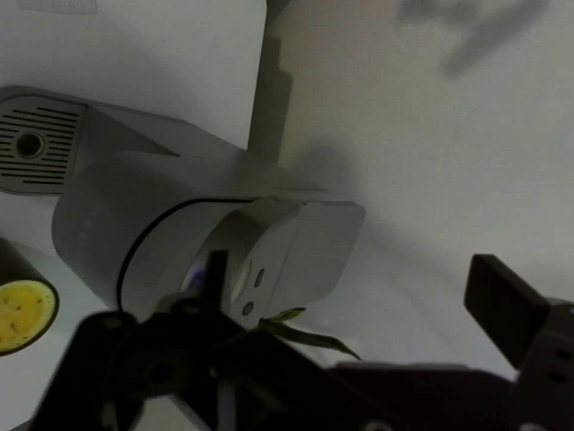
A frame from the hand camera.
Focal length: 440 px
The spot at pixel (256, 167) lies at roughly 42.2 cm from the camera.
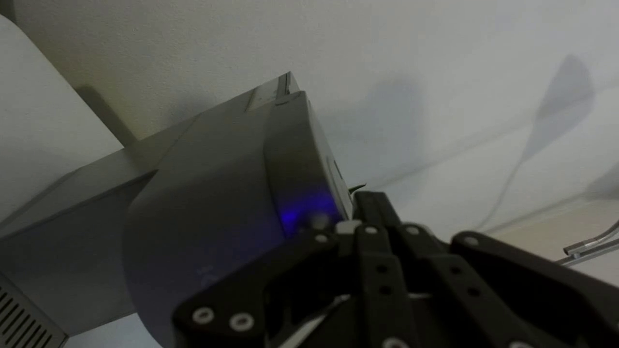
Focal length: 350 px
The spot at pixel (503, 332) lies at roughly 7.3 cm from the camera.
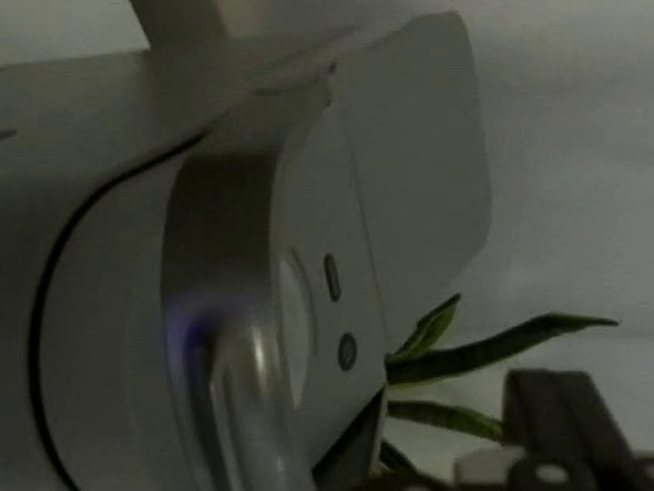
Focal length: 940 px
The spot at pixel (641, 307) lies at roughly 84.5 cm from the camera.
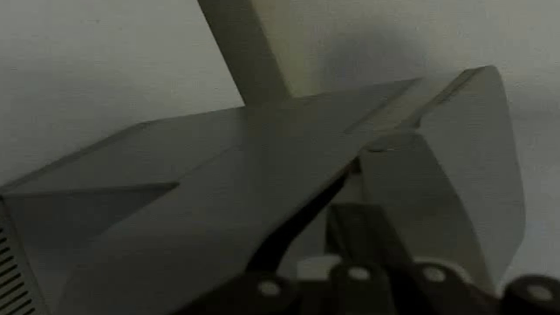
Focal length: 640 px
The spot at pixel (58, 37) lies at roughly 48.2 cm from the camera.
